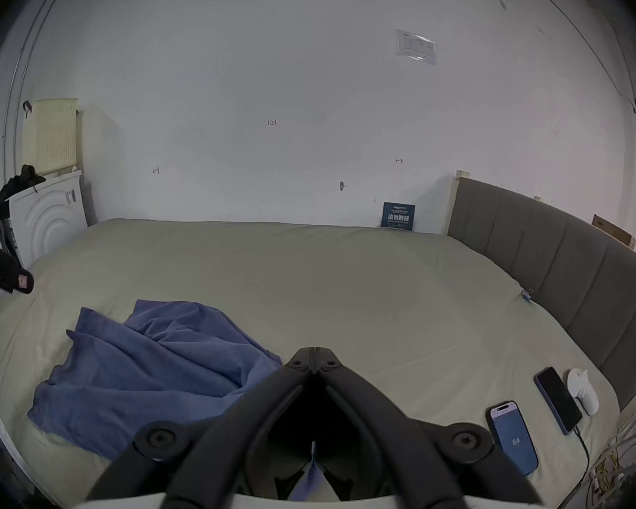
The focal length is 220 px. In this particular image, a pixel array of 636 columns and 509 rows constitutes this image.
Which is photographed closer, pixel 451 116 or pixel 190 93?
pixel 190 93

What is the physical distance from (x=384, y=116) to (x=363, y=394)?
3.618 ft

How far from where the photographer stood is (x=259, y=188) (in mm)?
998

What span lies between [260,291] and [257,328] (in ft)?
0.409

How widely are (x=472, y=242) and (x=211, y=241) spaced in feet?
3.495

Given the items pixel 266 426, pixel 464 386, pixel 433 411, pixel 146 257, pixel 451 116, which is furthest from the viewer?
pixel 451 116

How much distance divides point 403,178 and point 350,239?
458 millimetres

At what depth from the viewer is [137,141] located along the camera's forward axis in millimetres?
827

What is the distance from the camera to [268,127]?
880mm

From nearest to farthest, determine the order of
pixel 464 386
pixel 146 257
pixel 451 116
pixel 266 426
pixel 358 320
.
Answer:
pixel 266 426
pixel 464 386
pixel 358 320
pixel 146 257
pixel 451 116

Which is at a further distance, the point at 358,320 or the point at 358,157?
the point at 358,157

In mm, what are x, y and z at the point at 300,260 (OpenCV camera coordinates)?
(-53, 19, 675)

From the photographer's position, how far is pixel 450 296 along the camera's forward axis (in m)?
0.513

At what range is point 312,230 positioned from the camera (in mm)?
939

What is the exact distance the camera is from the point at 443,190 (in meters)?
1.032

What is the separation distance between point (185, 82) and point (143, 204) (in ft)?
2.285

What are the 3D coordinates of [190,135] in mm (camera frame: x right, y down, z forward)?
(-617, -574, 858)

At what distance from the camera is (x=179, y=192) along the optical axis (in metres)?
0.975

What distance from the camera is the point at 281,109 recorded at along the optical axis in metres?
0.846

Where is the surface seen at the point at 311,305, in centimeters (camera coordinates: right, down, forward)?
(-1.3, 11.3, 48.2)

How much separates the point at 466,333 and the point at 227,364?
1.532ft

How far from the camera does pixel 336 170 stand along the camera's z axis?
0.981 meters

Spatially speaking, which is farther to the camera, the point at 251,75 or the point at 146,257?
the point at 251,75
